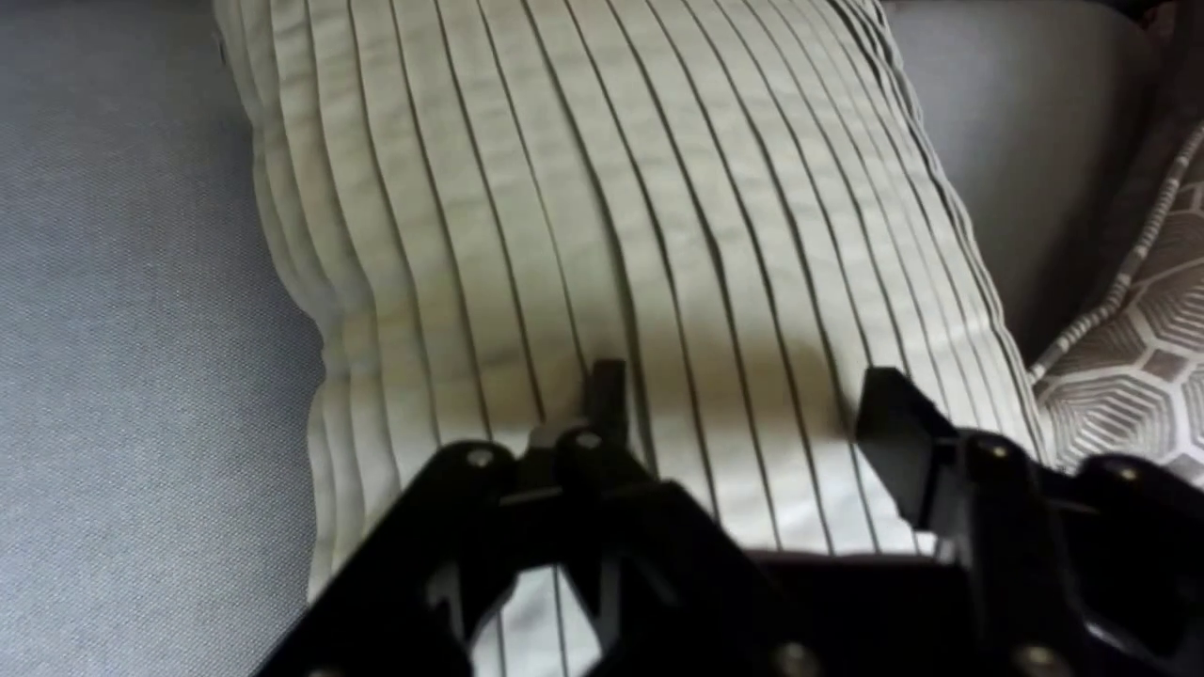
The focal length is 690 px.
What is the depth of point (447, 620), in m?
0.091
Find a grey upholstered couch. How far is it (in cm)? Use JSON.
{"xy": [161, 360], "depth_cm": 27.5}
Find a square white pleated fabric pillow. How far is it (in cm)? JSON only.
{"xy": [578, 181], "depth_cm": 19.5}
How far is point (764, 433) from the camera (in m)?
0.185
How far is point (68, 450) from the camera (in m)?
0.258
